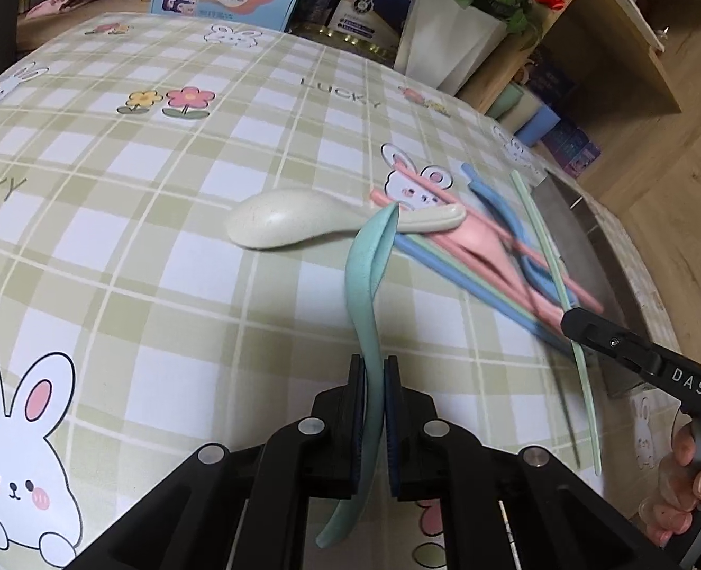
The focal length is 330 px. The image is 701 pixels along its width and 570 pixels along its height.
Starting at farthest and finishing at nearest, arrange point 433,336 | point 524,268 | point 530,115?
point 530,115 → point 524,268 → point 433,336

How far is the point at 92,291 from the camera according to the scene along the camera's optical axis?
11.3 centimetres

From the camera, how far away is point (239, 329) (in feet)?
0.445

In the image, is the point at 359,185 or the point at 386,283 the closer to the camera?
the point at 386,283

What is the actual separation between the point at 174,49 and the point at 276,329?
0.336 m

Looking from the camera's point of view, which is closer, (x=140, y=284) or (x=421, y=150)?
(x=140, y=284)

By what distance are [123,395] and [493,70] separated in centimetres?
61.6

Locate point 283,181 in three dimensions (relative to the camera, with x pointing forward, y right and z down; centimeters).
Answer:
(19.6, -4.3, -6.5)

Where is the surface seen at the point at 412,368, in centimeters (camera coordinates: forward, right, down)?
(15.9, 3.1, 4.2)

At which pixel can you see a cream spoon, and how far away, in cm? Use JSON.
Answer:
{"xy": [290, 219], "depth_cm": 16.1}

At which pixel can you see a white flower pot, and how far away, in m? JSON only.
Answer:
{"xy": [449, 39], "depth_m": 0.377}

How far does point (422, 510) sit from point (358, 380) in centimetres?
7.7

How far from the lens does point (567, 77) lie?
1.959 ft

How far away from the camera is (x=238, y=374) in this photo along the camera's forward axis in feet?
0.411

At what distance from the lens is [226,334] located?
5.20 inches

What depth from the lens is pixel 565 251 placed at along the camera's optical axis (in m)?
0.300

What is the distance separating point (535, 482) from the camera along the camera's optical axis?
0.054 meters

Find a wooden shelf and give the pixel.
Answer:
(655, 23)

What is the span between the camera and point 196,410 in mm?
110

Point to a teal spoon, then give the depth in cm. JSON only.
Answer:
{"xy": [367, 267], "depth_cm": 12.8}

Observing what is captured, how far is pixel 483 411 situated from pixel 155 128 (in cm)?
27.6
